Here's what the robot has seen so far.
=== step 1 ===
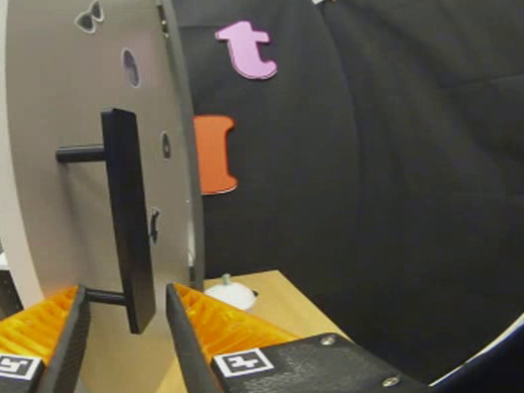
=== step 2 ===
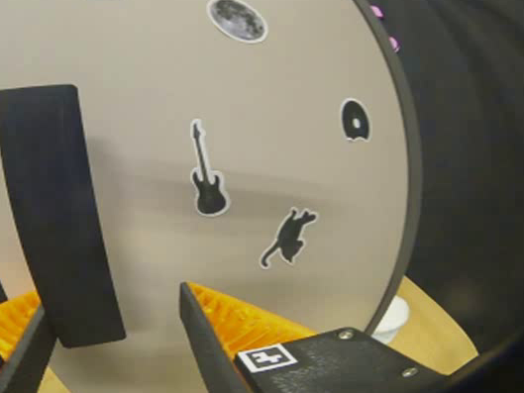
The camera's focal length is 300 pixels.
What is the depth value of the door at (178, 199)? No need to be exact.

6 inches.

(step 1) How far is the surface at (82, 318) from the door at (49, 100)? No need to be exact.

5 inches.

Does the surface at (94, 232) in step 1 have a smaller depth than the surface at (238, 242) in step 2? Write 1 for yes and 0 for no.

1

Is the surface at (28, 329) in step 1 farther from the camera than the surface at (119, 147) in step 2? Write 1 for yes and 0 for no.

0

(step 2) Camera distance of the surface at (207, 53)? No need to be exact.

6 inches.

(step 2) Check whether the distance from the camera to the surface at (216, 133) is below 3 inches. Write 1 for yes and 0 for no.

0

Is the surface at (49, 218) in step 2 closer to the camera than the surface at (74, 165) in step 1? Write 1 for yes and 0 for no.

1

